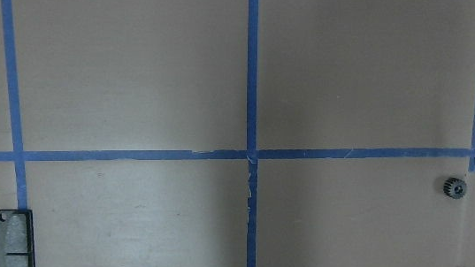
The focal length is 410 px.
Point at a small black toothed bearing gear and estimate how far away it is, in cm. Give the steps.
Position in the image: (455, 187)
Endpoints: (444, 184), (465, 192)
Size in the image = sqrt((465 - 444)^2 + (192 - 184)^2) = 22 px
True size: about 2.4 cm
Distance = focal length * true size / size in the image = 410 * 2.4 / 22 = 44.7 cm
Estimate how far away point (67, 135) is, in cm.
42.1
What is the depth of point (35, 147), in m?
0.421
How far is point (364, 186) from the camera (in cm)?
44.6
